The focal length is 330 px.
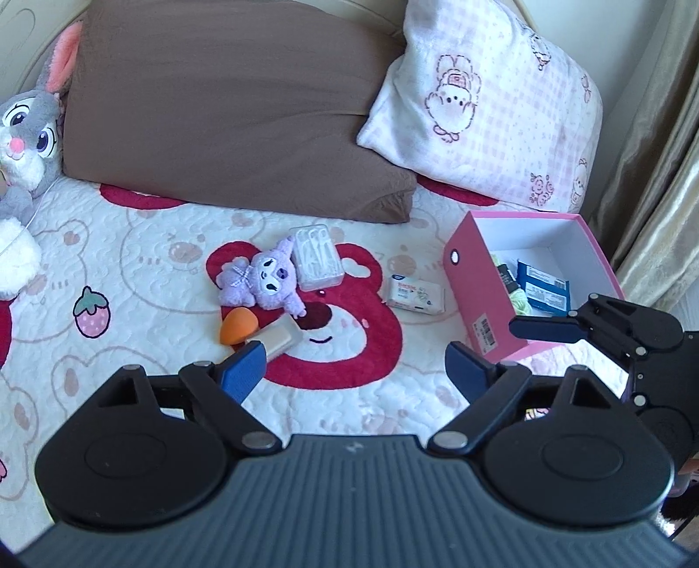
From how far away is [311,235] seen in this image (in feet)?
1.47

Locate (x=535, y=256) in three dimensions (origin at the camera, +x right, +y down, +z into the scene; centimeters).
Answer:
(35.5, -2.6, 56.2)

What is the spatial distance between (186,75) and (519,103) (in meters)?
0.57

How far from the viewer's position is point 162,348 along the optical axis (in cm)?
34.2

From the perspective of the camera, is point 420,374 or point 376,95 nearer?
point 420,374

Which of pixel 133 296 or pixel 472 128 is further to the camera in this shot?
pixel 472 128

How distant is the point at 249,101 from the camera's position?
397 mm

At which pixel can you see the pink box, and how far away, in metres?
(489, 280), 0.392 metres

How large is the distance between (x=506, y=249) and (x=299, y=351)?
0.41 m

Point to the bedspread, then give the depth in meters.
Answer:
(131,271), 0.380 meters

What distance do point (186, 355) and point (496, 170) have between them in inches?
23.15

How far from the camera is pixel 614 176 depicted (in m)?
0.69

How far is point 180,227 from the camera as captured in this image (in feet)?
1.42

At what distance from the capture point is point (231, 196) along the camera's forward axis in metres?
0.46

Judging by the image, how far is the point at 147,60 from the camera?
0.32 meters

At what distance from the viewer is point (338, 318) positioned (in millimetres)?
421

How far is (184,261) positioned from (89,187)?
25.7 cm

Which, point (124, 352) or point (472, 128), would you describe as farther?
point (472, 128)

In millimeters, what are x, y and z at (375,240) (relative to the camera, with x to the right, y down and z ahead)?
(36, -46, 502)
